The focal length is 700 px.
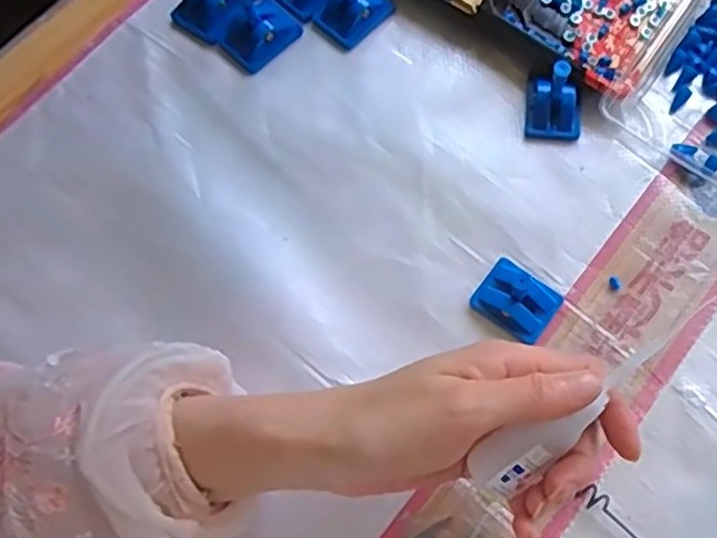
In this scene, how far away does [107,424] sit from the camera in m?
0.30

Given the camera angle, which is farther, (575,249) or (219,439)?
(575,249)

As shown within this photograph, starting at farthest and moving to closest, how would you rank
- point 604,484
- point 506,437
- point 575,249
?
point 575,249, point 604,484, point 506,437

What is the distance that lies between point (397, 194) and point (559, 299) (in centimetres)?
11.4

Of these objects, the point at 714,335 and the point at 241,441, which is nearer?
the point at 241,441

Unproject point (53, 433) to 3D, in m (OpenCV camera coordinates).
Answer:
(-0.120, 0.067, 0.316)

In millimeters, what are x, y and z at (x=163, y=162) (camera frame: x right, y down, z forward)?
(-109, -62, 444)

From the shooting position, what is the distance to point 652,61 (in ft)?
1.37

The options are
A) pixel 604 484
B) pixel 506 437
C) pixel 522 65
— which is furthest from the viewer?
pixel 522 65

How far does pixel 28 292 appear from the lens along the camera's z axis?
1.455 feet

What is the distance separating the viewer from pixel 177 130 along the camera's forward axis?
1.490 feet

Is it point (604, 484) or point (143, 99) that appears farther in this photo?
point (143, 99)

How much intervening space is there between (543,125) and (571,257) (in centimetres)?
8.6

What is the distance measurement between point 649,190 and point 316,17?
239 mm

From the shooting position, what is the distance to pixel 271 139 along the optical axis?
1.468 feet

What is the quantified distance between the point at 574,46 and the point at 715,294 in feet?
0.60

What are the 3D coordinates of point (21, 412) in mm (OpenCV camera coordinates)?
(-136, 61, 330)

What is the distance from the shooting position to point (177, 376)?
342 mm

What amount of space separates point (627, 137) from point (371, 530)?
0.27m

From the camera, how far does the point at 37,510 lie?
1.036ft

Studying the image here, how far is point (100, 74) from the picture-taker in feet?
1.59

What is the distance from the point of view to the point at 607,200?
1.324 ft

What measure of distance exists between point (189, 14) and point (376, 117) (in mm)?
139
